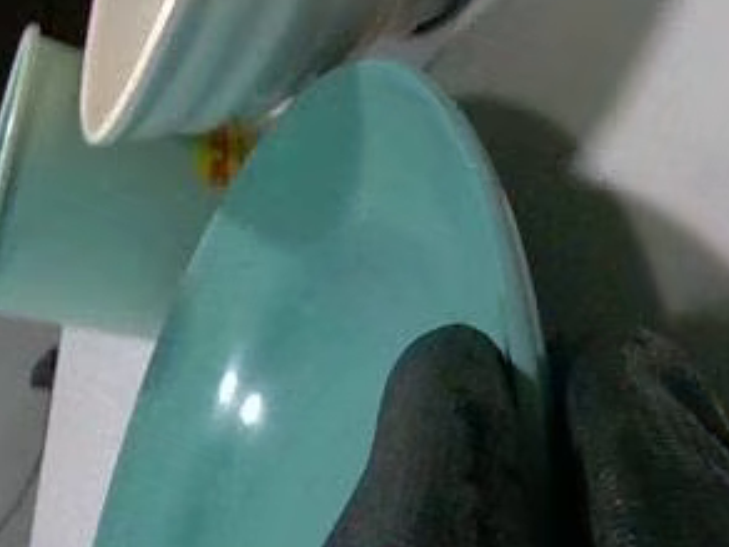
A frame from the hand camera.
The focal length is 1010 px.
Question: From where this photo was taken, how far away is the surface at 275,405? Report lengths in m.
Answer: 0.228 metres

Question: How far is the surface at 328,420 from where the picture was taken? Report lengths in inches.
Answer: 8.1 inches

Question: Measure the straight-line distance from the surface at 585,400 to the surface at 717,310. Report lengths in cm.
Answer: 4.4 centimetres

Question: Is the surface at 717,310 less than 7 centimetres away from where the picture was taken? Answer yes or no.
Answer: no

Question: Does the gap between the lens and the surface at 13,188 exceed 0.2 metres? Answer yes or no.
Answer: yes

